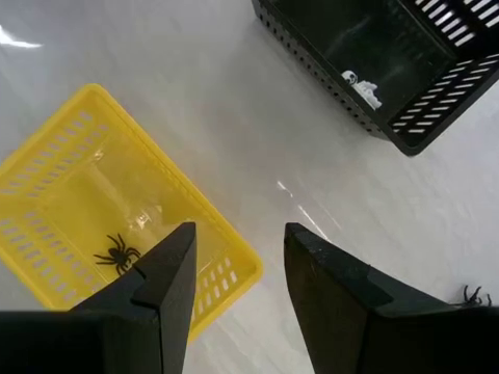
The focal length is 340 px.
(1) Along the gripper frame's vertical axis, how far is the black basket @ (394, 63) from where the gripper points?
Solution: up 0.053 metres
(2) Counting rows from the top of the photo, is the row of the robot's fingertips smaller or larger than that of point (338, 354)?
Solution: smaller
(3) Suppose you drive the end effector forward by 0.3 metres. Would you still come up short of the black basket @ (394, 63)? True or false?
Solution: false
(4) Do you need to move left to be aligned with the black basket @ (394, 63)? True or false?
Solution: false
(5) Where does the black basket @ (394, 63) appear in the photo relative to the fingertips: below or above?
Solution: above
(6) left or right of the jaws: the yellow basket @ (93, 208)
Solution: left
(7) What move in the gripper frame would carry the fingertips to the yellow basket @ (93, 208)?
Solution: left 0.101 metres, then down 0.048 metres, then forward 0.133 metres
